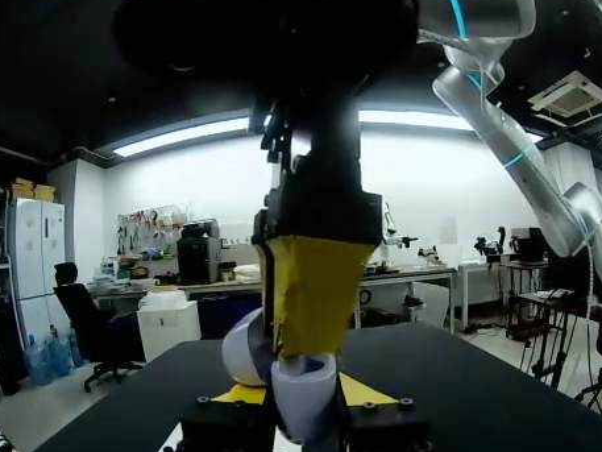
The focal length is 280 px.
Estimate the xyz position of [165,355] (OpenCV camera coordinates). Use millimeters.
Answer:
(-330, 295, 555)

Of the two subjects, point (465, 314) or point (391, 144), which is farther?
point (391, 144)

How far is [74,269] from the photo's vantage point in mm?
1500

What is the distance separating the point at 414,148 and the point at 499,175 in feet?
4.544

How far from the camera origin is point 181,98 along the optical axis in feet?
9.763

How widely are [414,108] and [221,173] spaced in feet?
8.107

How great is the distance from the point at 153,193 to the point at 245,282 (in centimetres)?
192.1

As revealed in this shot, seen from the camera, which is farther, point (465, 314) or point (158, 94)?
point (158, 94)

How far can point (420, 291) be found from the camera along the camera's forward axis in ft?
9.519

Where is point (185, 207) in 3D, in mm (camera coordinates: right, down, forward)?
(-1432, -265, 3252)

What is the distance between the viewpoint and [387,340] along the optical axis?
22.23 inches

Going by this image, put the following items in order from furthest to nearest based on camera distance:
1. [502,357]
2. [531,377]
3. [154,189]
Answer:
[154,189] → [502,357] → [531,377]

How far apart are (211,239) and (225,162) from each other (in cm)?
109.6

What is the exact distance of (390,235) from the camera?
8.761 feet

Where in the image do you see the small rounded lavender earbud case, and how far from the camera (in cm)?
(302, 410), 9.0 cm

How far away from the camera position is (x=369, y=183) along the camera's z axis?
3.228 m

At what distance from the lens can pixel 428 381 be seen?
34.6cm

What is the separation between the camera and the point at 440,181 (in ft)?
10.539
